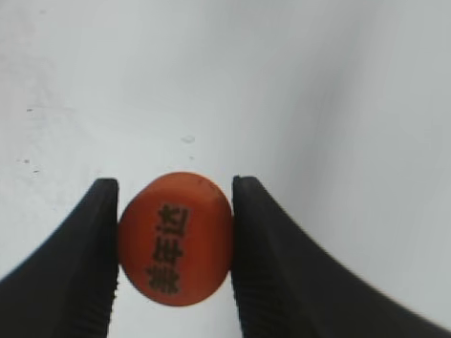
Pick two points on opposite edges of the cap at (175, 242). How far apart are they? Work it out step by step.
Real size ≈ 3.2 cm
Endpoints: (175, 172), (175, 306)
Size in pixels = 306 − 172 = 134 px
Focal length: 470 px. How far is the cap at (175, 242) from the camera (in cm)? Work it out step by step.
Depth = focal length × real size ÷ size in pixels = 470 × 3.2 ÷ 134 = 11.2 cm
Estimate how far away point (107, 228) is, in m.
0.099
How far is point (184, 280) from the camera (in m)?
0.109
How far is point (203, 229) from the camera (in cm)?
10.9
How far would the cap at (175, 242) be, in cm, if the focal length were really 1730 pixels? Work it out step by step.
Depth = focal length × real size ÷ size in pixels = 1730 × 3.2 ÷ 134 = 41.3 cm
